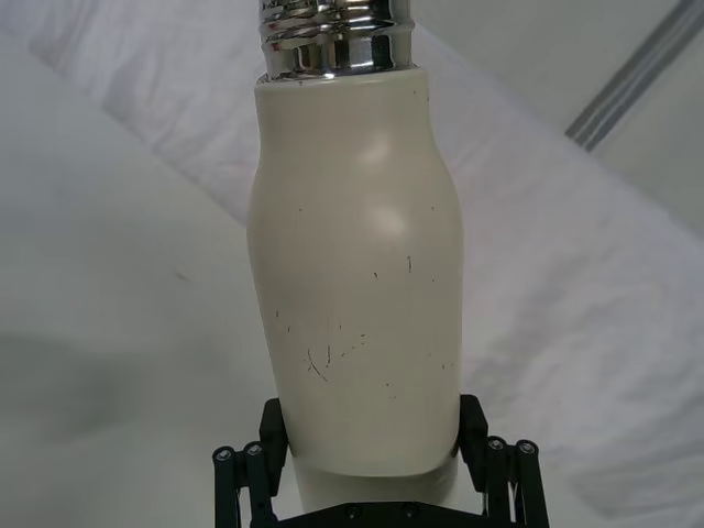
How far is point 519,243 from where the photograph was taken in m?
0.515

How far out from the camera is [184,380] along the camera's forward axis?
0.302m

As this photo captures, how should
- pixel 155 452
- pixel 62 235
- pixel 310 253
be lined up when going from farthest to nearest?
pixel 62 235 > pixel 155 452 > pixel 310 253

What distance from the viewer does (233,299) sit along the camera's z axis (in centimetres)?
41.4

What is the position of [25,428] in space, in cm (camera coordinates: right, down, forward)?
(-16.8, 8.0, 21.8)

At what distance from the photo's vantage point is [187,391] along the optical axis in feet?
0.971

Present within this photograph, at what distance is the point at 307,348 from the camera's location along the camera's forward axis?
0.410 ft

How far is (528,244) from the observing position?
513 mm

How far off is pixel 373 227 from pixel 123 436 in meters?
0.220

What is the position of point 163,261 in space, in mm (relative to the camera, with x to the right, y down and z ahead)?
(-177, -9, 395)

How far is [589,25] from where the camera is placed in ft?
1.985

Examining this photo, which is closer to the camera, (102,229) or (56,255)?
(56,255)

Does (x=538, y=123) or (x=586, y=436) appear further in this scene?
(x=586, y=436)

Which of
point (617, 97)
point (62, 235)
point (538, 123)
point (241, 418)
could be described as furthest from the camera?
point (617, 97)

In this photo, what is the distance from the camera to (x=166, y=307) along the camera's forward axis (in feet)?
1.148

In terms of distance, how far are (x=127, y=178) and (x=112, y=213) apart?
0.085 meters

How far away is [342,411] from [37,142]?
1.513 ft

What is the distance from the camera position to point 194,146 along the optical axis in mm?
585

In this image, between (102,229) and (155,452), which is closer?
(155,452)

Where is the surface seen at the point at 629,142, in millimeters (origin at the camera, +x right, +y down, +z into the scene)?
(402, -189, 633)

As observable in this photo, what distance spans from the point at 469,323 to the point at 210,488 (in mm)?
389

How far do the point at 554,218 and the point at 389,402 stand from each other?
0.440 meters

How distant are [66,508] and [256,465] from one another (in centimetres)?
12.8
